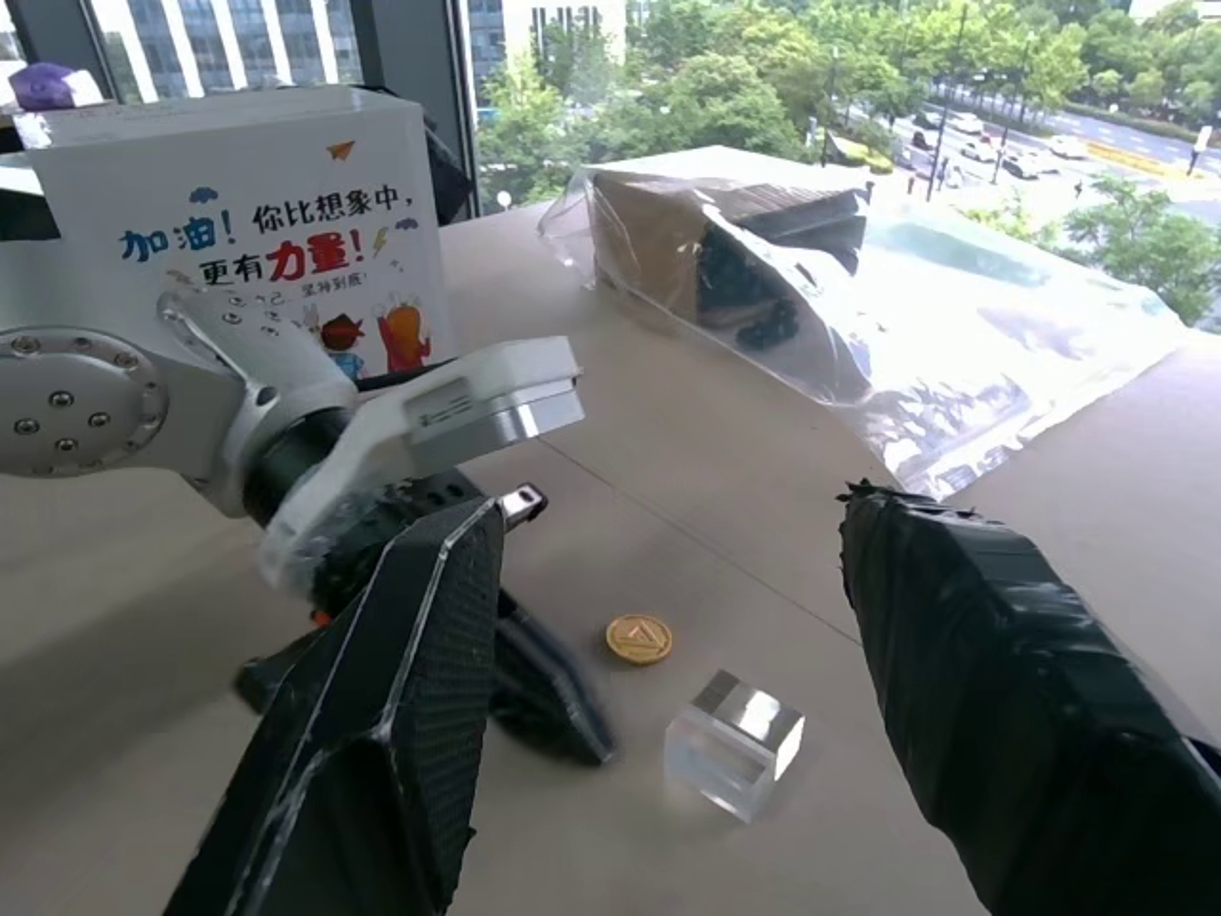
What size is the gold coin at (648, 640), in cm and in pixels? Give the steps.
Physical size ~ 2.2 cm
Endpoints: (607, 640), (672, 640)
Apparent size = 672 - 607 = 65 px
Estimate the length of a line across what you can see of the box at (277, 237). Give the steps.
Physical size ~ 15.1 cm
Endpoints: (90, 256), (435, 222)
Apparent size = sqrt((435 - 90)**2 + (256 - 222)**2) = 347 px
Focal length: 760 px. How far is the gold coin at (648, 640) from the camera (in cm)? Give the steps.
Depth = focal length * physical size / apparent size = 760 * 2.2 / 65 = 25.7 cm
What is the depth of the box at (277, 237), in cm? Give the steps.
Depth = focal length * physical size / apparent size = 760 * 15.1 / 347 = 33.1 cm
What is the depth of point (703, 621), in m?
0.269
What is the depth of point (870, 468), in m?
0.346
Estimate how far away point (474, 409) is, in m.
0.192
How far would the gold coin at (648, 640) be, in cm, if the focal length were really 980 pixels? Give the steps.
Depth = focal length * physical size / apparent size = 980 * 2.2 / 65 = 33.2 cm
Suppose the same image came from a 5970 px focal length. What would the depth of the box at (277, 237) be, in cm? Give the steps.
Depth = focal length * physical size / apparent size = 5970 * 15.1 / 347 = 259.8 cm
